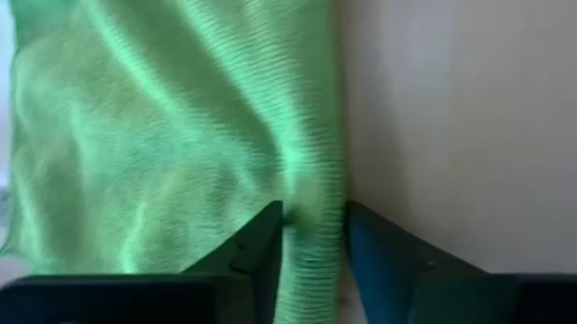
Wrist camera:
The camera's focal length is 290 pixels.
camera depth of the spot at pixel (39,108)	0.16 metres.
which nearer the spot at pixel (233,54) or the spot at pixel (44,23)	The spot at pixel (233,54).
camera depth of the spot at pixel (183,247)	0.13 metres.
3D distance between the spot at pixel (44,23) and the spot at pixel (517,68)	0.23 metres.
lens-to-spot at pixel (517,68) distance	0.09 metres.
